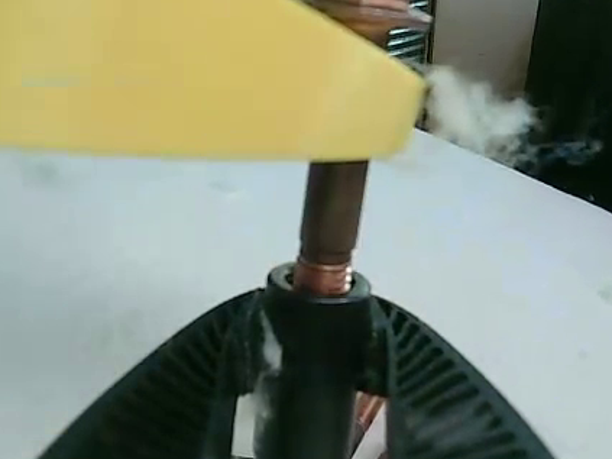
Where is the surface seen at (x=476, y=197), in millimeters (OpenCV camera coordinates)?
(122, -23, 462)

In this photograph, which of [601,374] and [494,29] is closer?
[601,374]

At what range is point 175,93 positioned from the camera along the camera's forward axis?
71 millimetres

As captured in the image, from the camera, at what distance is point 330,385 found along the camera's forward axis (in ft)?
0.413

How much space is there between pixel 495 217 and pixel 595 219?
0.249 feet

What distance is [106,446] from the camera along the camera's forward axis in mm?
91

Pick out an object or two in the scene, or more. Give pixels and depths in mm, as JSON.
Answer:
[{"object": "black sleeve", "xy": [314, 354], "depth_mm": 123}, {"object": "bolt shaft", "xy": [333, 212], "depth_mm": 118}]

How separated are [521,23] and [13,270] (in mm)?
1594

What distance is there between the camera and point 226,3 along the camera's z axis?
0.072m

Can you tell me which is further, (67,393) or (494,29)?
(494,29)

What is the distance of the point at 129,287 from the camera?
0.336m

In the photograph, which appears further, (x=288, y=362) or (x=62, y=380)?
(x=62, y=380)

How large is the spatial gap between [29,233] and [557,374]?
287 mm

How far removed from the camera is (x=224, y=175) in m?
0.448

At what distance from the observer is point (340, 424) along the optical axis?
0.131 meters

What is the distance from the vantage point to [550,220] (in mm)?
444

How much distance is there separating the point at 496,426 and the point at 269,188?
35.3 centimetres

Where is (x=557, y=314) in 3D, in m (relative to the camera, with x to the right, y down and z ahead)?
(0.138, 0.047, 0.355)
